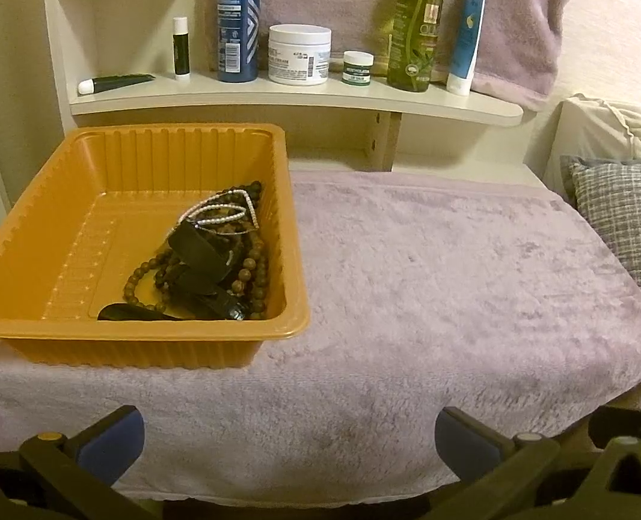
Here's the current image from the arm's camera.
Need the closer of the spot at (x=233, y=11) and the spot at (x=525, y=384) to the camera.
I'd say the spot at (x=525, y=384).
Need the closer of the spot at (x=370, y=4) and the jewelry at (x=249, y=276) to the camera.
I'd say the jewelry at (x=249, y=276).
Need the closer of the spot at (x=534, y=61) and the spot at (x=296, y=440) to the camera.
I'd say the spot at (x=296, y=440).
